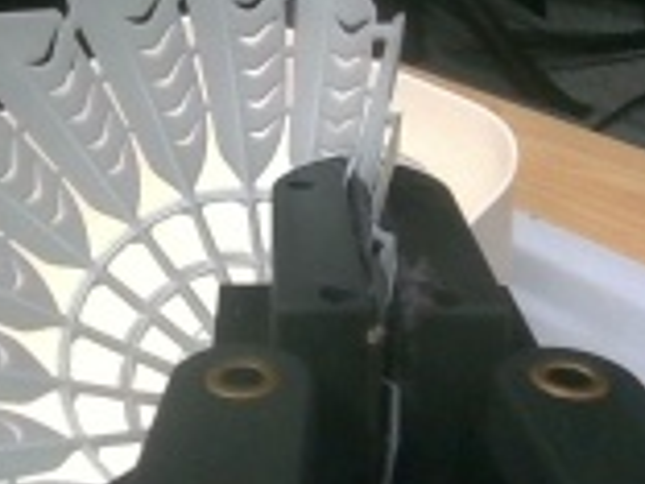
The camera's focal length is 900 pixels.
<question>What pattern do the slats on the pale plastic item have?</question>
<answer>The leaf-shaped slats have rows of small curved, chevron-like cut-outs.</answer>
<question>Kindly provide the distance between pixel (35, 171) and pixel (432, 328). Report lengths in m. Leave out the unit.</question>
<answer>0.104</answer>
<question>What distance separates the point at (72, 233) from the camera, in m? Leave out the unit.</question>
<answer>0.163</answer>
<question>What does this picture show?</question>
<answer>A black gripper is closed around the edge of a pale plastic basket, with a cream curved container, a wooden surface and dark material behind it.</answer>
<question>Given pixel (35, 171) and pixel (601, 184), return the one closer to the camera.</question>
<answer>pixel (35, 171)</answer>
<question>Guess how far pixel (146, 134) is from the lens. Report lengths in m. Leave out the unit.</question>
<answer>0.167</answer>
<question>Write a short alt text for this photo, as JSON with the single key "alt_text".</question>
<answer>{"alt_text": "Black gripper jaws closed on the edge of a pale openwork plastic basket"}</answer>
